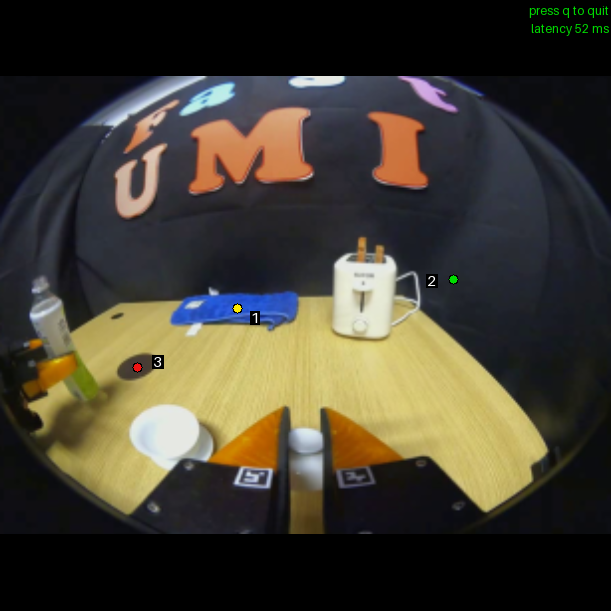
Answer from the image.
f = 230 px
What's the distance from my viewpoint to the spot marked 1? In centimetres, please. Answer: 55 cm.
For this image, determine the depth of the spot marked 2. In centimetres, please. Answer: It's about 54 cm away.
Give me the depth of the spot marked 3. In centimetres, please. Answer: Estimated at 33 cm.
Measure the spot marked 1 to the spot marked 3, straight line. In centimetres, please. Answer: About 30 cm apart.
